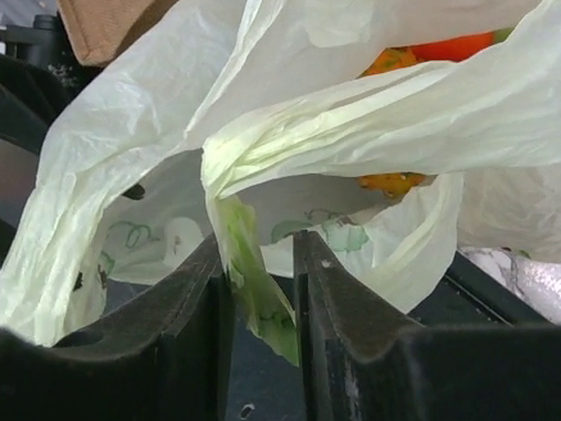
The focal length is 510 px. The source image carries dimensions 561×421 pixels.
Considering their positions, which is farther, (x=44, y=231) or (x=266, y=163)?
(x=44, y=231)

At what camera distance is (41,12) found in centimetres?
65.5

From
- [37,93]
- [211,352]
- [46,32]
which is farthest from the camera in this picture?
[46,32]

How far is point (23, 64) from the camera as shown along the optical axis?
22.8cm

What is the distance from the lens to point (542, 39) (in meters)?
0.146

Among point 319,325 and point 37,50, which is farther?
point 37,50

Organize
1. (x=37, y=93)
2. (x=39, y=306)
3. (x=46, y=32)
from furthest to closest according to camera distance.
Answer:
(x=46, y=32), (x=37, y=93), (x=39, y=306)

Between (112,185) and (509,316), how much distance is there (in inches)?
13.72

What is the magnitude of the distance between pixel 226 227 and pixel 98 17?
15.01 inches

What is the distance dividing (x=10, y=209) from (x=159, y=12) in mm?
480

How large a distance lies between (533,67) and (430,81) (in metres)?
0.036

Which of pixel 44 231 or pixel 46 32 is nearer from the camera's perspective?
pixel 44 231

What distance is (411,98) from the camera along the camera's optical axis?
13.6cm

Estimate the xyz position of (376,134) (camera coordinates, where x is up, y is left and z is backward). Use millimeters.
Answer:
(21, -26, -137)

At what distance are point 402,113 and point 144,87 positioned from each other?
0.365 ft

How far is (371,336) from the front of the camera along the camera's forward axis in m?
0.074

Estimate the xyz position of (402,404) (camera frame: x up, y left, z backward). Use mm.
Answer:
(-13, -8, -35)

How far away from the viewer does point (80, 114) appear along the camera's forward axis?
0.204 meters

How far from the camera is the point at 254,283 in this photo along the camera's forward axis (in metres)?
0.133

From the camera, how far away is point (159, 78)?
0.659 feet

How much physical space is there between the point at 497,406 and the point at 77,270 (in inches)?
7.08

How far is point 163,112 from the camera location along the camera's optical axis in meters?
0.198

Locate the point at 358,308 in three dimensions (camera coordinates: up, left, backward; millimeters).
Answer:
(-17, -13, -88)
